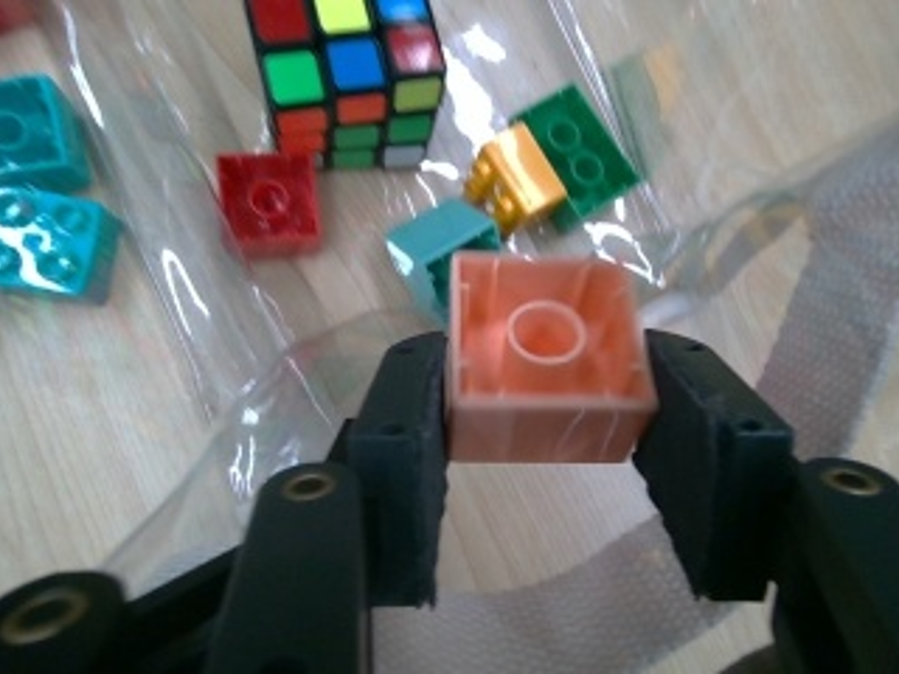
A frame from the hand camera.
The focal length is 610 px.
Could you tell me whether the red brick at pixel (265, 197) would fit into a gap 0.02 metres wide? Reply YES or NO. NO
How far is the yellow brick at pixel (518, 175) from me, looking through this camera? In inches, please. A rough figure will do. 9 inches
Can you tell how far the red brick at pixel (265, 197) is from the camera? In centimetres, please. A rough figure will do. 21 centimetres
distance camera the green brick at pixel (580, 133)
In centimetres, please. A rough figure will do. 24 centimetres
